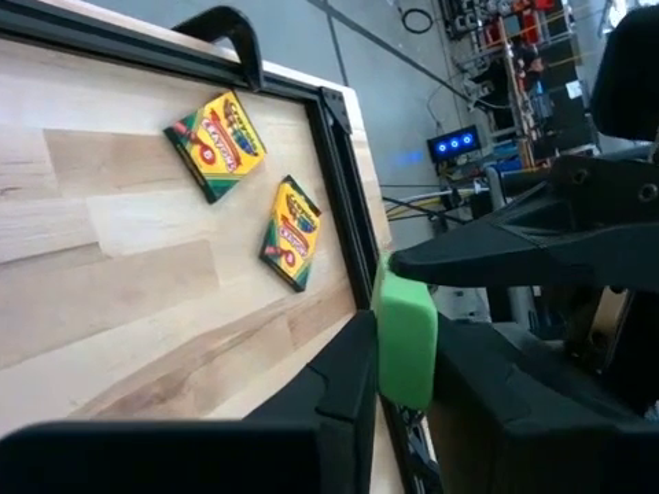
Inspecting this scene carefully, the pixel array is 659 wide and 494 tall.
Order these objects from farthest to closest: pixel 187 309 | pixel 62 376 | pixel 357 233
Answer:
pixel 357 233 → pixel 187 309 → pixel 62 376

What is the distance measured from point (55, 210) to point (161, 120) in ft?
0.395

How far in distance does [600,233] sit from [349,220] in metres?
0.477

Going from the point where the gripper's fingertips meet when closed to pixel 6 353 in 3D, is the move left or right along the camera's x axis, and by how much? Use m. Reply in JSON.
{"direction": "left", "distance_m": 0.186}

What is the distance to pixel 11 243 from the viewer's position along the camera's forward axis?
25.4 centimetres

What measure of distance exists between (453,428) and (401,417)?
1.813 ft

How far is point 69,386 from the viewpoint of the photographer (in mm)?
264

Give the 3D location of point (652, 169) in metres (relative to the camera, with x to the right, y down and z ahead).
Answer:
(0.088, -0.021, 0.115)

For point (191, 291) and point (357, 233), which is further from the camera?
point (357, 233)

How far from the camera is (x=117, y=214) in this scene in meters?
0.314

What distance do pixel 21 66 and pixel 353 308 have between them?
1.363 feet

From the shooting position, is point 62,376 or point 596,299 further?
point 62,376

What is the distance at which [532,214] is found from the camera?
133 millimetres

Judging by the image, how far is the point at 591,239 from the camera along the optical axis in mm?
111

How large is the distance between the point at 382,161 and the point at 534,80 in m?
3.249

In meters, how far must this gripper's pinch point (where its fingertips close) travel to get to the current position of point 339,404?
0.048

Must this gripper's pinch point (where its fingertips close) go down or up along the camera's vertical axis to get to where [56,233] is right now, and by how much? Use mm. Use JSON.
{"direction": "up", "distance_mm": 28}

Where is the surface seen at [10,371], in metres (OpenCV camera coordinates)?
(-0.168, 0.065, 0.242)

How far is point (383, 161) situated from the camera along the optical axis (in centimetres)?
309.3

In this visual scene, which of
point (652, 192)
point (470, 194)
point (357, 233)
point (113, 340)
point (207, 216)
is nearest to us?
point (652, 192)

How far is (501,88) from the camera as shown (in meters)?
5.573

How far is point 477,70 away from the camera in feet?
18.766

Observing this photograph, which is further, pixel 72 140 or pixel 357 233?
pixel 357 233

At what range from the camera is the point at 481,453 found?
63 mm

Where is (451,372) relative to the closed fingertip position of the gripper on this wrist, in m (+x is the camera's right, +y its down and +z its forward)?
(0.005, 0.002, -0.033)

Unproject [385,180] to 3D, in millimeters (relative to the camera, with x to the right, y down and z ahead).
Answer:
(387, -458, 3054)

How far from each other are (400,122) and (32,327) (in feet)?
11.493
